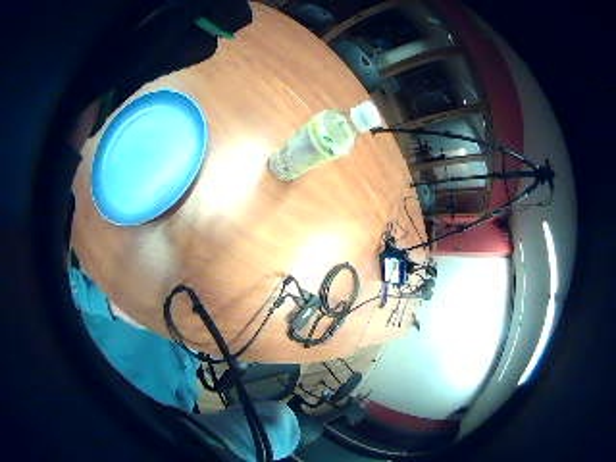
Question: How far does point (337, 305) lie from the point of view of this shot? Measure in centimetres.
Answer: 34.6 centimetres

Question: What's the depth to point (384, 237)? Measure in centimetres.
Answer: 58.8 centimetres

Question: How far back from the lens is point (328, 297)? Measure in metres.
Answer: 0.365 metres

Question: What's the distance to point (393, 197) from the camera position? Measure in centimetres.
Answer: 70.8 centimetres

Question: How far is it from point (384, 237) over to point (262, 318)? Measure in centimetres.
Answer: 54.7 centimetres

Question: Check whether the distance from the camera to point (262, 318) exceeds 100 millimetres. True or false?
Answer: True

